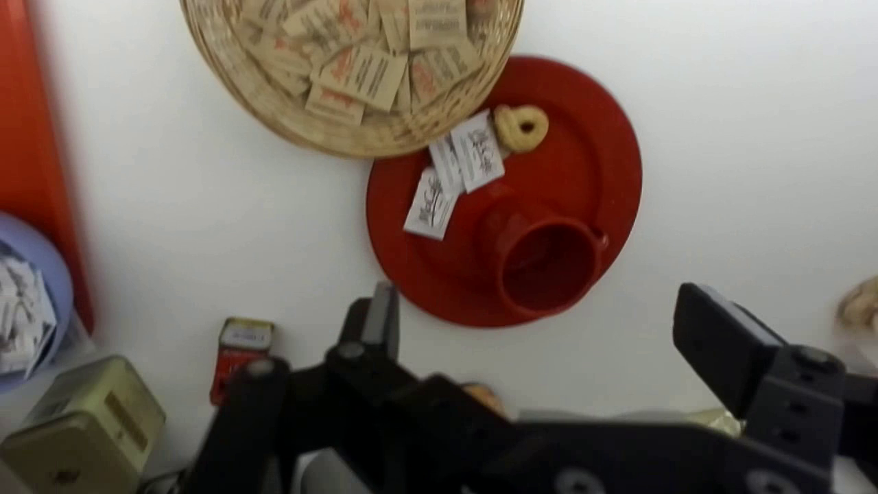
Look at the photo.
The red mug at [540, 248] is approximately eleven centimetres in width.
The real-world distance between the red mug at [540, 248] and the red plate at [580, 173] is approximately eight centimetres.
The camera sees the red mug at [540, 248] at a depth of forty-eight centimetres.
